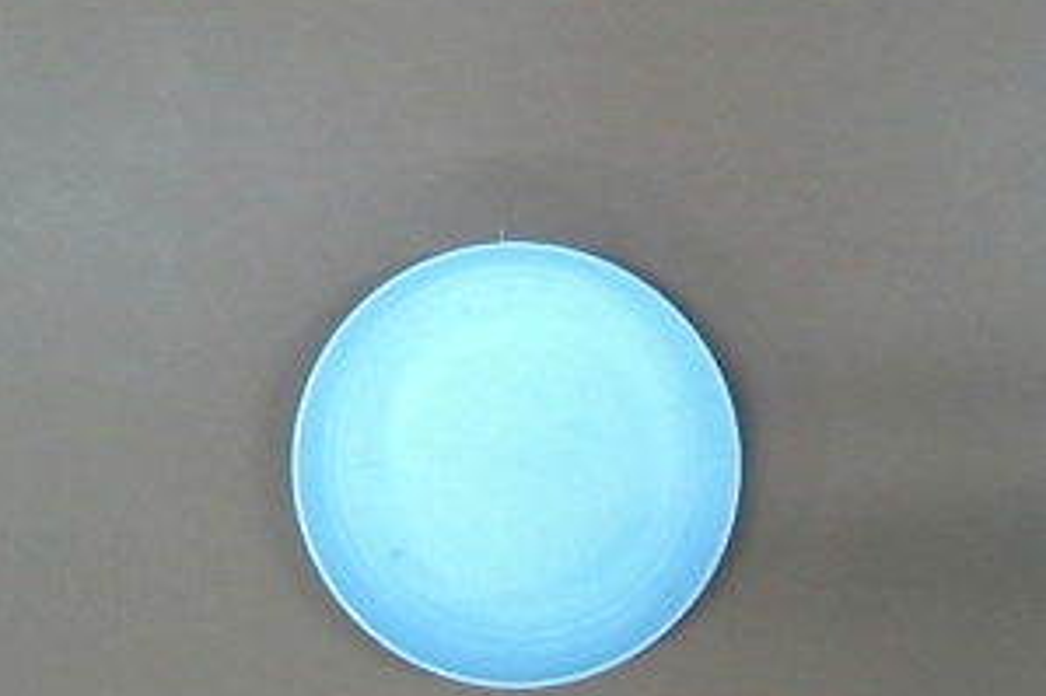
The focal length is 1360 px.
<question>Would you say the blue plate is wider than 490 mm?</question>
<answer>Nope</answer>
